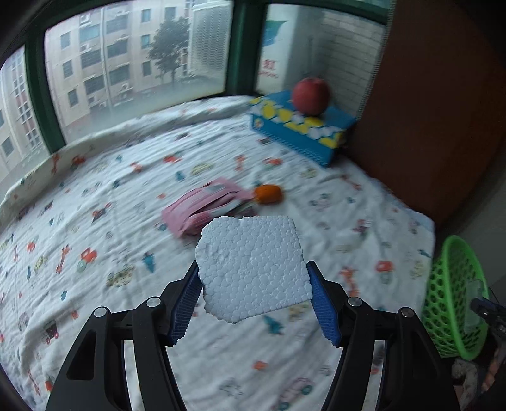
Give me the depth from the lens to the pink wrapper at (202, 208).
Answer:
about 264 mm
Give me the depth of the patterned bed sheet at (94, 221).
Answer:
about 250 mm
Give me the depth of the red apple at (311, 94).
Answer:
about 318 mm
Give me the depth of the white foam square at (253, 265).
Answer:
about 109 mm
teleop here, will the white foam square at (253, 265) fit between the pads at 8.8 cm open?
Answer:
yes
